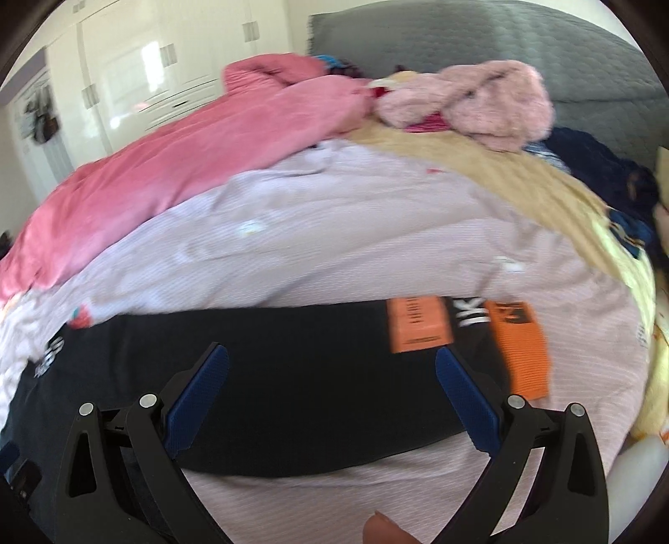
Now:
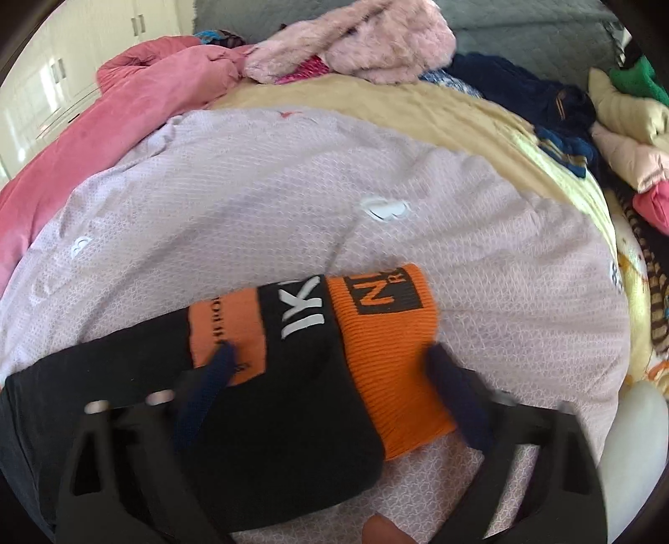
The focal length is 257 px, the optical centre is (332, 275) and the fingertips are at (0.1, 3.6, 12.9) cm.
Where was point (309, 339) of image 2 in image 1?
[478, 330]
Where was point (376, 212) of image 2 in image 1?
[505, 267]
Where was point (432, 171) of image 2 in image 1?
[536, 244]
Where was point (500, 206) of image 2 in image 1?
[573, 274]
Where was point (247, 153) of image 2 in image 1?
[412, 199]
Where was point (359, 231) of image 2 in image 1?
[496, 276]
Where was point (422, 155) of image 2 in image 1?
[530, 231]
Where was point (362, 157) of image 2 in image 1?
[496, 226]
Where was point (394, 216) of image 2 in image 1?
[515, 271]
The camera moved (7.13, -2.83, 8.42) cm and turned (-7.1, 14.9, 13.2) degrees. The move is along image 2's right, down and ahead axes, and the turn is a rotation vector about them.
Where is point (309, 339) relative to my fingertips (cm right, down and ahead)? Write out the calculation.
In image 1: (478, 330)
Lens distortion: too large to triangulate
Estimated depth ≈ 10.1 cm
Right of the camera = (x - centre x) × depth / focal length = (309 - 332) × 10.1 / 257 = -0.9 cm
Down from the camera = (y - centre y) × depth / focal length = (339 - 275) × 10.1 / 257 = 2.5 cm
From the fingertips = (right, down, depth) - fingertips = (-0.9, 2.5, 10.1) - (0.1, 3.6, 12.9) = (-1.0, -1.1, -2.8) cm
Would the fingertips close on that exact spot? maybe
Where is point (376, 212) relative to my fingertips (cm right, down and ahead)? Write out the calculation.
In image 1: (505, 267)
Lens distortion: too large to triangulate
Estimated depth ≈ 14.2 cm
Right of the camera = (x - centre x) × depth / focal length = (376 - 332) × 14.2 / 257 = 2.4 cm
Down from the camera = (y - centre y) × depth / focal length = (212 - 275) × 14.2 / 257 = -3.5 cm
From the fingertips = (right, down, depth) - fingertips = (2.4, -3.5, 14.2) - (0.1, 3.6, 12.9) = (2.3, -7.1, 1.3) cm
Would the fingertips close on that exact spot? no
